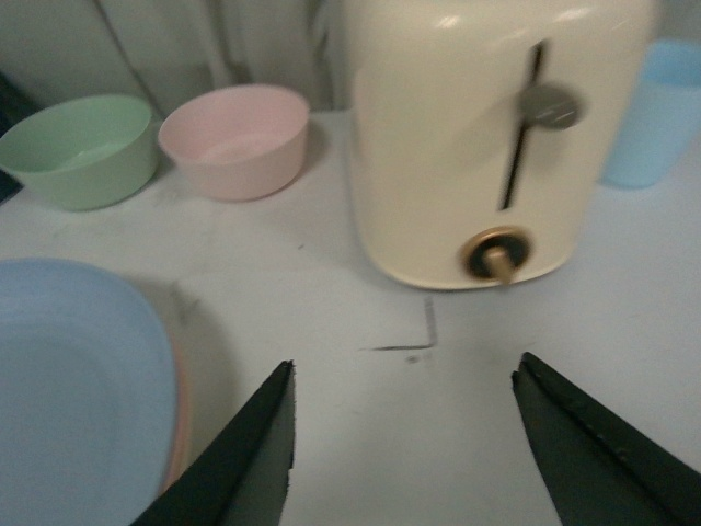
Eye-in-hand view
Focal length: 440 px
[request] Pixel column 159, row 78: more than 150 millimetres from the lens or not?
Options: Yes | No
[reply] Yes
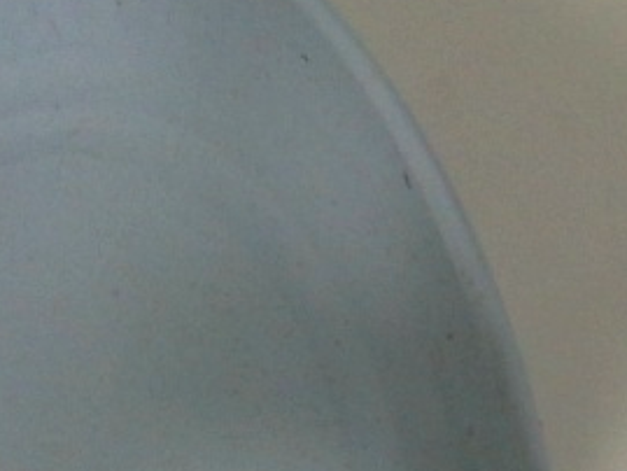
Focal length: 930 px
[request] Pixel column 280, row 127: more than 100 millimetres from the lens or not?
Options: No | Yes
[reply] Yes
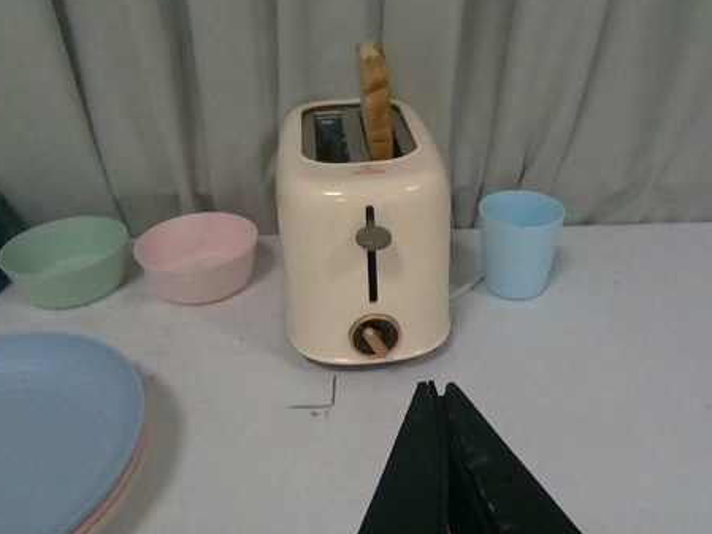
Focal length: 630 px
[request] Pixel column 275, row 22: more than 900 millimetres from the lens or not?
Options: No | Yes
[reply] No
